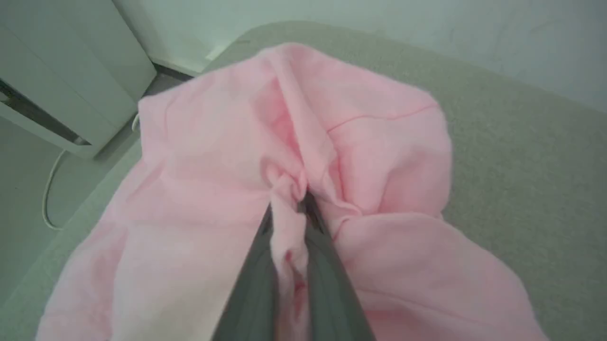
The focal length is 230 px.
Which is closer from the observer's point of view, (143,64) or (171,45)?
(171,45)

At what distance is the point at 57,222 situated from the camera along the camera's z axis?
25.33 inches

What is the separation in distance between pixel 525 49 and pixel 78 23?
31.37 inches

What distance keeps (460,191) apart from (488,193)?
22mm

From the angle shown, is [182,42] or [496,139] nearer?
[496,139]

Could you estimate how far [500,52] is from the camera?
28.6cm

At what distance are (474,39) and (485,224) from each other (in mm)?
254

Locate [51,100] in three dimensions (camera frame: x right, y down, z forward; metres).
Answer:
(-0.515, -0.135, 0.459)

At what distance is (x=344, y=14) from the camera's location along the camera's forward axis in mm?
344

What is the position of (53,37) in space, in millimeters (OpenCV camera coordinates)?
(-482, -250, 424)

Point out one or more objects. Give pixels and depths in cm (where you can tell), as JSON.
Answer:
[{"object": "white cord", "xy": [47, 190]}, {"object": "white cabinet", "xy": [61, 81], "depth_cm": 46.6}, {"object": "garment", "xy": [370, 157]}]

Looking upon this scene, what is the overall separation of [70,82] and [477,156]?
2.405 ft

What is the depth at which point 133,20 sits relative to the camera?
1.909 ft

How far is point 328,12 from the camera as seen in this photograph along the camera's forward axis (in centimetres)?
35.1

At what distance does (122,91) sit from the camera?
0.617m

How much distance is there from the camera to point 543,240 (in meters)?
0.159

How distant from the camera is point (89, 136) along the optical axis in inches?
22.07

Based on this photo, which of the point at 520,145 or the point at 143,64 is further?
the point at 143,64
